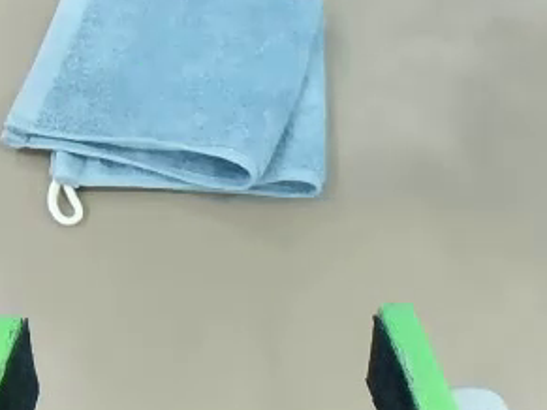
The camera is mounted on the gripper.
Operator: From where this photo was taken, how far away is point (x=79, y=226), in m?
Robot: The camera is 0.394 m from point (x=79, y=226).
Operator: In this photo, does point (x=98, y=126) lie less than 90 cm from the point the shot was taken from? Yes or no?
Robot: yes
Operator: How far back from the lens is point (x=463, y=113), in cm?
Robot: Depth: 47.0 cm.
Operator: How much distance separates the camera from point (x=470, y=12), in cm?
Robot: The camera is 52.4 cm from point (x=470, y=12).
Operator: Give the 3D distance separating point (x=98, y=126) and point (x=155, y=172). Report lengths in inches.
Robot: It's about 1.9 in.
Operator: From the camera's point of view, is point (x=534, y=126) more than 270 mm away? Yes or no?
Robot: yes
